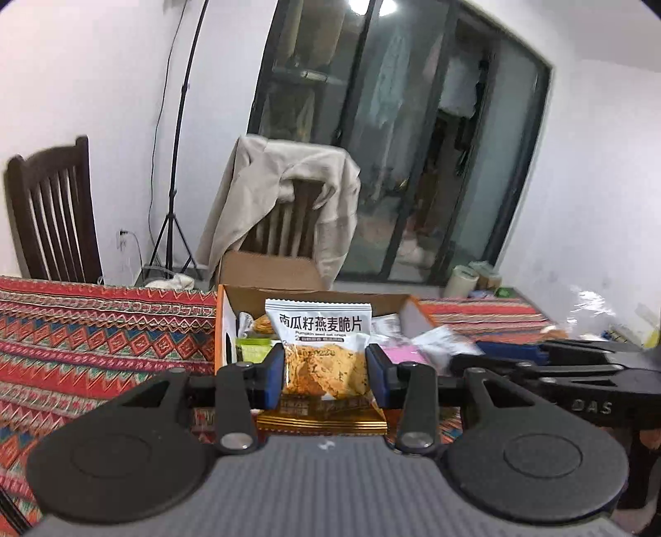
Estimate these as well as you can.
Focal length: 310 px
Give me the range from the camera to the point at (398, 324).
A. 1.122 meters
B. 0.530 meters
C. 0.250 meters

B. 0.530 meters

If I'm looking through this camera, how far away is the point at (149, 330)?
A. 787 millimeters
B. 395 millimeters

B. 395 millimeters

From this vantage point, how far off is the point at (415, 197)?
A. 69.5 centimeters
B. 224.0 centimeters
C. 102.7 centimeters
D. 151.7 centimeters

B. 224.0 centimeters

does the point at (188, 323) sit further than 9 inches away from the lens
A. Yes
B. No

A. Yes

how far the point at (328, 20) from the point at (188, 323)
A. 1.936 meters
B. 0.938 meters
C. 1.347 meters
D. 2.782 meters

A. 1.936 meters

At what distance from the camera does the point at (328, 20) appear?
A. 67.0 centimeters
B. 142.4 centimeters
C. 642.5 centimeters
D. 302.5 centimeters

B. 142.4 centimeters

